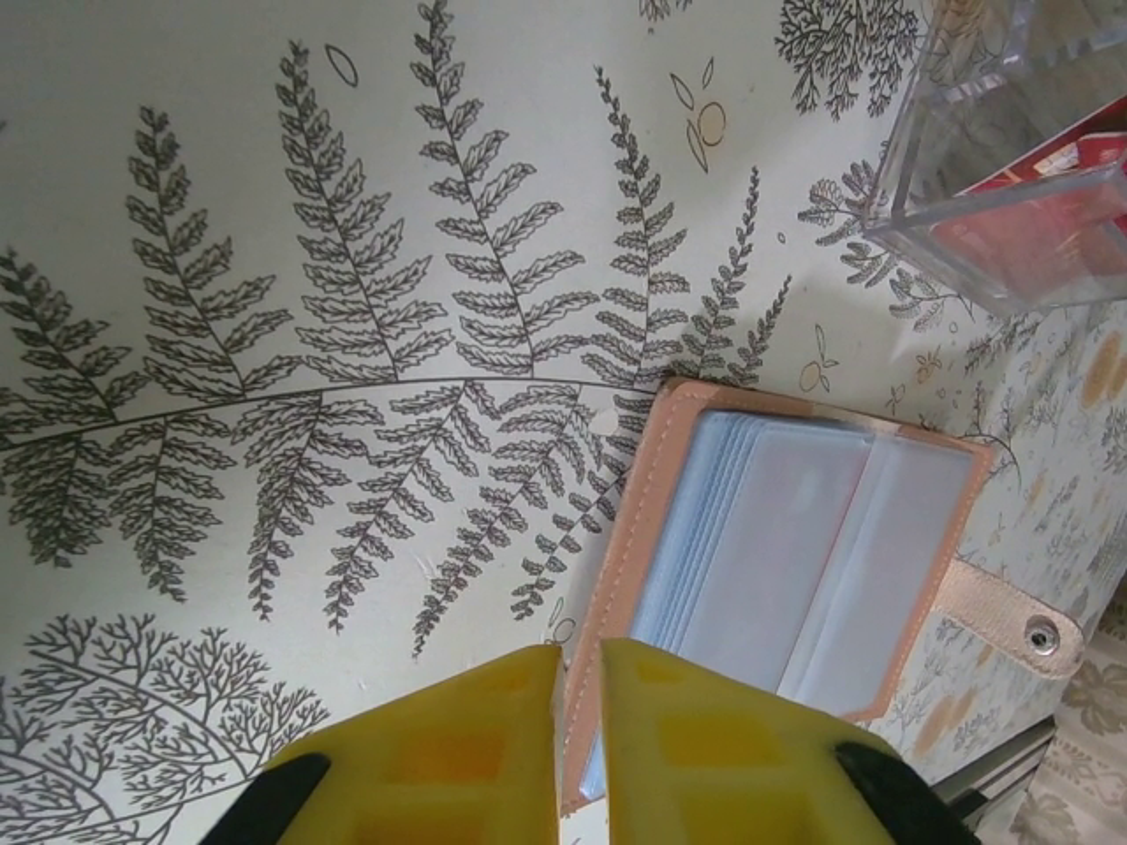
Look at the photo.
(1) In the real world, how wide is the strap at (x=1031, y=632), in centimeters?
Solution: 2.1 cm
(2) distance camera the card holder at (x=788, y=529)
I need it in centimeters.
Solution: 16.3 cm
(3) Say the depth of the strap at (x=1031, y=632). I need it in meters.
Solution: 0.220 m
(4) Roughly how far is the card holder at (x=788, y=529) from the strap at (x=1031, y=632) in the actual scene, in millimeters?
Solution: 121 mm
